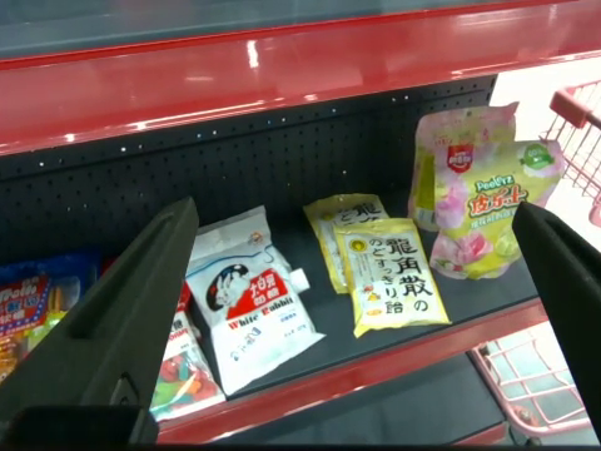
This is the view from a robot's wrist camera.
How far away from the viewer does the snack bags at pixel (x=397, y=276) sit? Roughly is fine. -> approximately 57 centimetres
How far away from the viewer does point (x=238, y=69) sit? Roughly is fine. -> approximately 21 centimetres
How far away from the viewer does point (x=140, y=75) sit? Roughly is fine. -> approximately 21 centimetres
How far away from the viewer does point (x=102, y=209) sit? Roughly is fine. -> approximately 60 centimetres
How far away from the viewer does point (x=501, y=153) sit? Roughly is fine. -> approximately 51 centimetres
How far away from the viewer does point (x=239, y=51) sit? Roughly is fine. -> approximately 21 centimetres
